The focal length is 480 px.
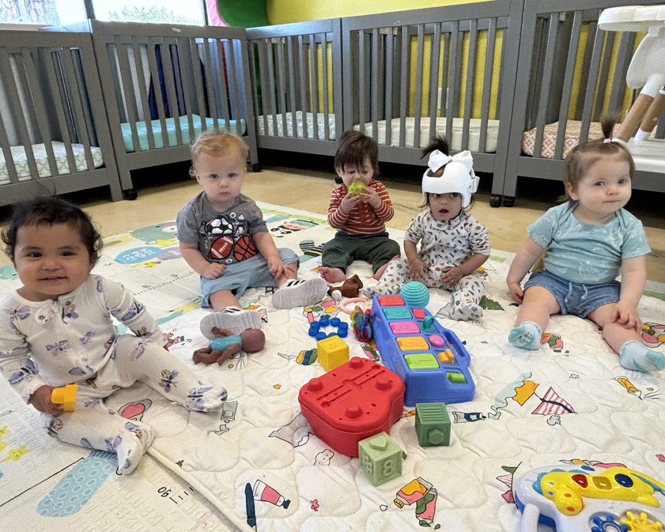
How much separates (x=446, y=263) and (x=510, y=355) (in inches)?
15.7

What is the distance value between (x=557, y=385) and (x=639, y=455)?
0.22m

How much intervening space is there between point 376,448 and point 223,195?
37.5 inches

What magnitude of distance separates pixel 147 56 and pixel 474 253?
8.84ft

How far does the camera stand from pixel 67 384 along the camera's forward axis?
971 mm

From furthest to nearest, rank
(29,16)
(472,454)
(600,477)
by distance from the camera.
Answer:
(29,16)
(472,454)
(600,477)

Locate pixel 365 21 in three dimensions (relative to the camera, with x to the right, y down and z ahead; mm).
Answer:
(196, -1428, 2787)

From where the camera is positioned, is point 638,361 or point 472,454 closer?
point 472,454

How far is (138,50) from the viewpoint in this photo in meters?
2.80

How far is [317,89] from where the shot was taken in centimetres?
308

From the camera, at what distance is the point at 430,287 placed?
154 centimetres

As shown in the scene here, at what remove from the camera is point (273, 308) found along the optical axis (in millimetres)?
1431

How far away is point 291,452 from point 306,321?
50 cm

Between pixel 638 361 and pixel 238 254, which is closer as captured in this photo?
pixel 638 361

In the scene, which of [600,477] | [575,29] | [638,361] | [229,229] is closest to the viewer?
[600,477]

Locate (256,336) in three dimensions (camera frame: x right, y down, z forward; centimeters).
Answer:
(-19, 18, 119)

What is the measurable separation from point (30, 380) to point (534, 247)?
129cm

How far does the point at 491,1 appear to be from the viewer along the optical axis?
89.5 inches

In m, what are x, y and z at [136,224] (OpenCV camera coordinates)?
(-0.98, -0.21, 2.38)

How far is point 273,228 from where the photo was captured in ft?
7.20

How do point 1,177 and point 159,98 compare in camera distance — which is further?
point 159,98

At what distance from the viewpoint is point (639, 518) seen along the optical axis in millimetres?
661

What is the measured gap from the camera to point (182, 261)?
6.00 feet
